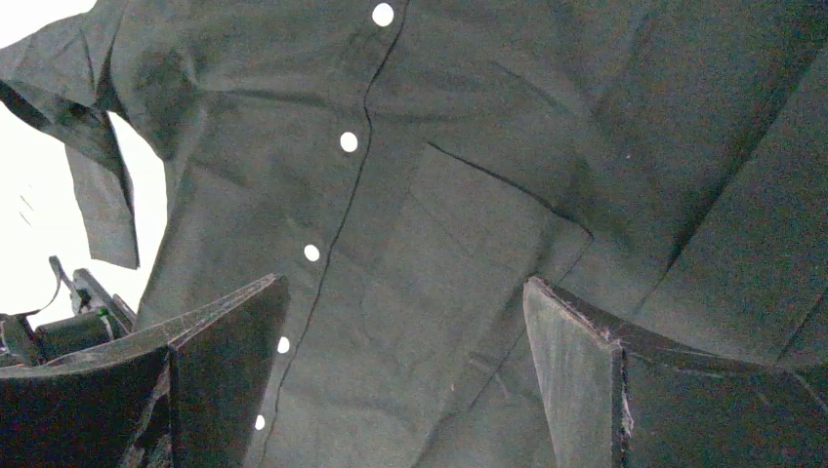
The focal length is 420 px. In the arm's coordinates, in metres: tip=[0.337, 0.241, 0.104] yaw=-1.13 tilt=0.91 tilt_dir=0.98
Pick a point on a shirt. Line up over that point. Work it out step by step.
Shirt: pixel (424, 151)
Spot straight below the gripper: (503, 250)
Error right in the picture ≈ -0.049 m
Error up in the picture ≈ 0.052 m
Picture right, in the arm's axes = (cos(yaw), sin(yaw)) = (cos(-1.13), sin(-1.13)) = (0.427, -0.904)
Picture up, in the arm's axes = (-sin(yaw), cos(yaw)) = (0.904, 0.427)
Move = error right * picture right + error up * picture up = -0.049 * (0.427, -0.904) + 0.052 * (0.904, 0.427) = (0.026, 0.067) m
New position = tip + move = (0.337, 0.241) + (0.026, 0.067) = (0.363, 0.308) m
Distance to move = sqrt(0.026^2 + 0.067^2) = 0.072 m
Lined up already (within 0.02 m)? 0.072 >= 0.02, so no
